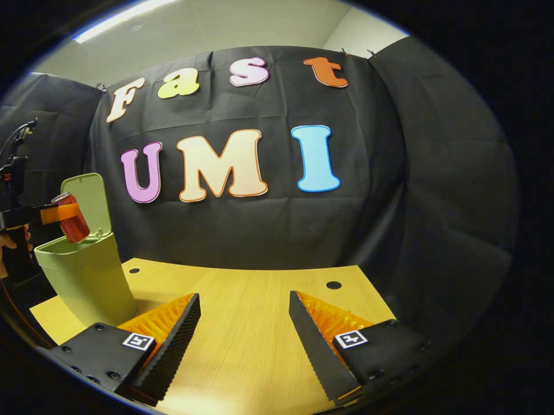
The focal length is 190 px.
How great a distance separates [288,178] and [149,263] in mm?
757

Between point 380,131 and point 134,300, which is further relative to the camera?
point 380,131

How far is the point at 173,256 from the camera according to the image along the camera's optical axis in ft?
2.338

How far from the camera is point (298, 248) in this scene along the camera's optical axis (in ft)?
2.287

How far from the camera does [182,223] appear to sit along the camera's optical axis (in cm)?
69.8

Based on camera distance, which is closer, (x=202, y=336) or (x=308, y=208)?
(x=202, y=336)

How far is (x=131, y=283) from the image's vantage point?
47.4 centimetres

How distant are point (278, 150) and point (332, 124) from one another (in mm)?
264

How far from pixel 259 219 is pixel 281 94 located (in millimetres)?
610

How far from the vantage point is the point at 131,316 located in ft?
1.007

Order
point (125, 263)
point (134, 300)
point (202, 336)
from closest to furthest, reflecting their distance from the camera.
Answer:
1. point (202, 336)
2. point (134, 300)
3. point (125, 263)

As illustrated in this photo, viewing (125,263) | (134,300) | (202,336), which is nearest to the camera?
(202,336)

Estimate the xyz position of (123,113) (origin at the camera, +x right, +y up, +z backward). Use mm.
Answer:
(-819, 627, -622)

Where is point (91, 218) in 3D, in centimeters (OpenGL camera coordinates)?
(-52.4, -3.0, -32.4)

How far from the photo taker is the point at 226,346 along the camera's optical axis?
29.3 cm

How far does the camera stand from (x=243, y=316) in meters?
0.414

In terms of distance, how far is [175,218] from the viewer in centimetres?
69.5

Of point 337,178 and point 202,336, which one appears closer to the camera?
point 202,336

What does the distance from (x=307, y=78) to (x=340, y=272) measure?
95.2cm

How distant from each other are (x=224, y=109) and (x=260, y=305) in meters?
0.837

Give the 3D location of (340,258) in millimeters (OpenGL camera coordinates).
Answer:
(266, -231, -701)

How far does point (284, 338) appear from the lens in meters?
0.330

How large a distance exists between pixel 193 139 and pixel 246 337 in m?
0.804
